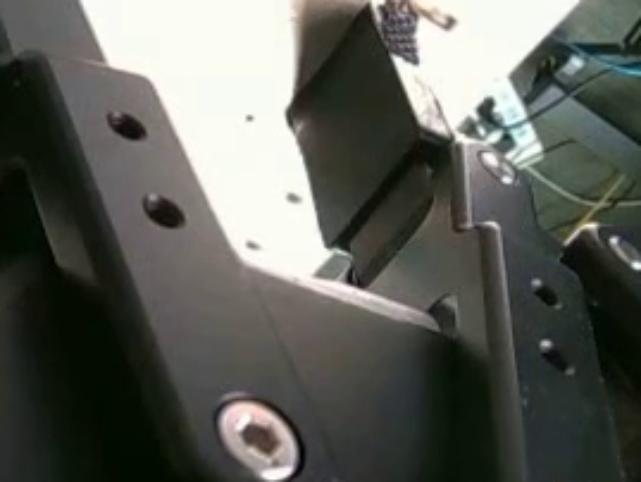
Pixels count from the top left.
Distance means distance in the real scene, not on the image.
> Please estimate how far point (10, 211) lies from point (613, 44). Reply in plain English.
Around 1.700 meters.
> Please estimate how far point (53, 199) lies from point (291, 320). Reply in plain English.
Around 0.027 meters.
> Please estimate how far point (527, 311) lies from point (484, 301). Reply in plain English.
Around 0.005 meters.
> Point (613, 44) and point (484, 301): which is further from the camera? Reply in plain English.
Point (613, 44) is the more distant one.
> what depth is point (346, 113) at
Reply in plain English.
0.161 meters from the camera.
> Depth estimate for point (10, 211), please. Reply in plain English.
0.095 meters or so.
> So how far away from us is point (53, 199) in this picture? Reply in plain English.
About 0.086 meters.
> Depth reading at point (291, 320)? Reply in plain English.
The depth is 0.095 meters.
